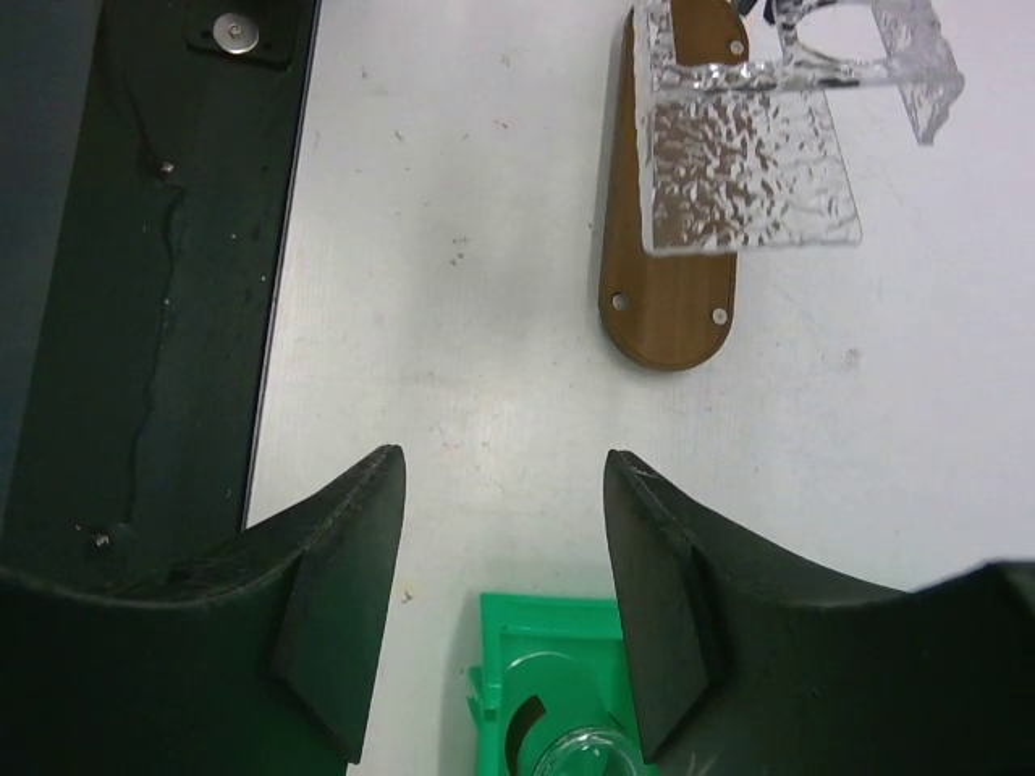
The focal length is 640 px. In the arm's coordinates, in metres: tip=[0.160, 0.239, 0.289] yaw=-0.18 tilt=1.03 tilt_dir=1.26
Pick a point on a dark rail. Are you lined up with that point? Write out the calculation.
Dark rail: at (147, 243)
Where the gripper would land if lowered straight down: (418, 475)
Offset right in the image ≈ -0.181 m
Offset up in the image ≈ 0.150 m
Image right, in the arm's axes = (cos(yaw), sin(yaw)) = (cos(-0.18), sin(-0.18)) = (0.984, -0.179)
Image up, in the arm's axes = (-sin(yaw), cos(yaw)) = (0.179, 0.984)
Move = offset right · image right + offset up · image up = -0.181 · (0.984, -0.179) + 0.150 · (0.179, 0.984) = (-0.151, 0.180) m
Goal = tip + move = (0.160, 0.239) + (-0.151, 0.180) = (0.009, 0.419) m
Length of the move = √((-0.151)² + 0.180²) = 0.235 m
Lined up (within 0.02 m)? 0.235 ≥ 0.02, so no
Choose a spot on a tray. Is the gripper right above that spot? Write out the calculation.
Tray: at (663, 316)
Where the gripper would land if lowered straight down: (418, 475)
Offset right in the image ≈ 0.168 m
Offset up in the image ≈ 0.113 m
Image right, in the arm's axes = (cos(yaw), sin(yaw)) = (cos(-0.18), sin(-0.18)) = (0.984, -0.179)
Image up, in the arm's axes = (-sin(yaw), cos(yaw)) = (0.179, 0.984)
Move = offset right · image right + offset up · image up = 0.168 · (0.984, -0.179) + 0.113 · (0.179, 0.984) = (0.186, 0.081) m
Goal = tip + move = (0.160, 0.239) + (0.186, 0.081) = (0.346, 0.320) m
Length of the move = √(0.186² + 0.081²) = 0.203 m
Lined up (within 0.02 m)? 0.203 ≥ 0.02, so no
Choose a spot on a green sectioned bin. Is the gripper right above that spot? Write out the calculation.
Green sectioned bin: at (518, 649)
Where the gripper would land if lowered straight down: (418, 475)
Offset right in the image ≈ 0.069 m
Offset up in the image ≈ -0.115 m
Image right, in the arm's axes = (cos(yaw), sin(yaw)) = (cos(-0.18), sin(-0.18)) = (0.984, -0.179)
Image up, in the arm's axes = (-sin(yaw), cos(yaw)) = (0.179, 0.984)
Move = offset right · image right + offset up · image up = 0.069 · (0.984, -0.179) + (-0.115) · (0.179, 0.984) = (0.047, -0.126) m
Goal = tip + move = (0.160, 0.239) + (0.047, -0.126) = (0.207, 0.113) m
Length of the move = √(0.047² + (-0.126)²) = 0.134 m
Lined up (within 0.02 m)? 0.134 ≥ 0.02, so no
